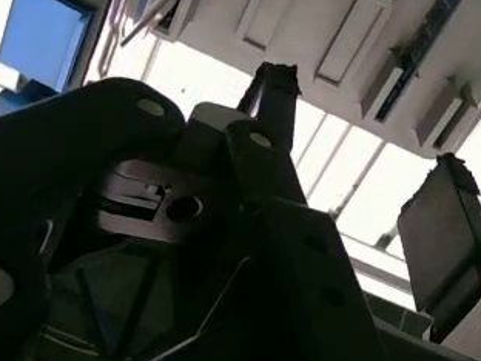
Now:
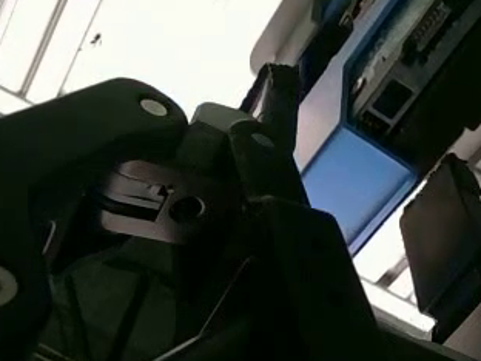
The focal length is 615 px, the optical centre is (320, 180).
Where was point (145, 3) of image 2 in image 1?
out of view
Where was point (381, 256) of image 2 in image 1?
hidden
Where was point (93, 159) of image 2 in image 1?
on the gripper
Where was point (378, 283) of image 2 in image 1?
hidden
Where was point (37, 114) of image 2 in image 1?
on the gripper
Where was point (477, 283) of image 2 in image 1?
on the gripper
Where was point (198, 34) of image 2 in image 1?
out of view
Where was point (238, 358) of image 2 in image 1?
on the gripper
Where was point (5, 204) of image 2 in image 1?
on the gripper
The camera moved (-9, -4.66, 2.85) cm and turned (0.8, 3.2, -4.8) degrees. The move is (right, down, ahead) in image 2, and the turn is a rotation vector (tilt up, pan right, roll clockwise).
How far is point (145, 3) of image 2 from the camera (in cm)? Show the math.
Same point in image 1: out of view, so can't triangulate
Depth: about 27.8 cm
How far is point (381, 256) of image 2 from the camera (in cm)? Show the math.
Same point in image 1: hidden, so can't triangulate
Depth: about 34.9 cm
